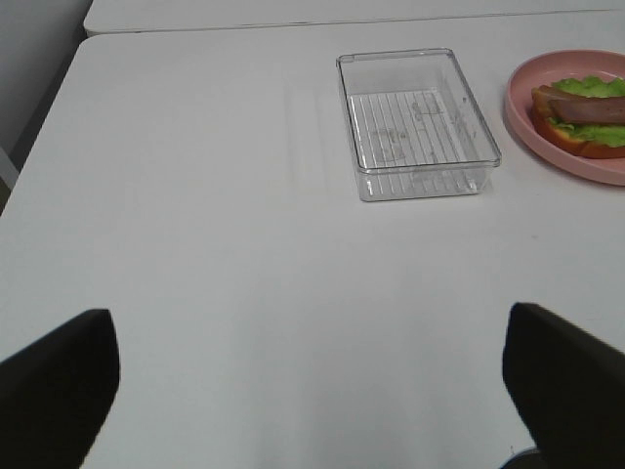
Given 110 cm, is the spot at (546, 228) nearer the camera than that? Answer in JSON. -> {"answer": true}
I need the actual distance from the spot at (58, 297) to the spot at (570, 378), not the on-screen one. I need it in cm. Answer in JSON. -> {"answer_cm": 40.6}
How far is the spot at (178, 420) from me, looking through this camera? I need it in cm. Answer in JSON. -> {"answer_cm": 33.8}
